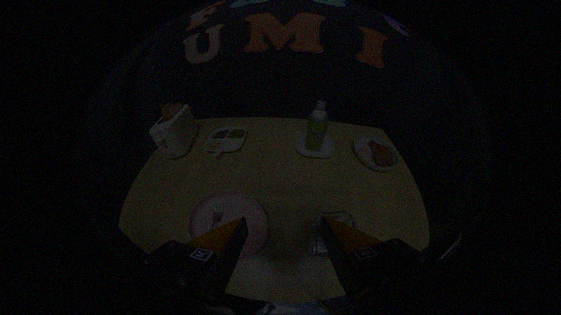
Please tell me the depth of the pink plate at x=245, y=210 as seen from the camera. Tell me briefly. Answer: Depth: 32.4 centimetres.
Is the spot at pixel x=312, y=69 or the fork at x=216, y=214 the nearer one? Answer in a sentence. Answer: The fork at x=216, y=214 is nearer the lens.
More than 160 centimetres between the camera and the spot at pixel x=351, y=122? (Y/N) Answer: N.
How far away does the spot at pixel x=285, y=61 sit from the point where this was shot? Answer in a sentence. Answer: The camera is 45.1 centimetres from the spot at pixel x=285, y=61.
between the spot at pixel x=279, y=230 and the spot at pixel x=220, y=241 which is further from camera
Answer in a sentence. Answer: The spot at pixel x=279, y=230 is further.
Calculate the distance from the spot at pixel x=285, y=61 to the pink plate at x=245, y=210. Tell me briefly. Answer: Somewhere around 64.4 centimetres.
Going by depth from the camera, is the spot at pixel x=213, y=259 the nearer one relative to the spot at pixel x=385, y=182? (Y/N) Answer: Y.
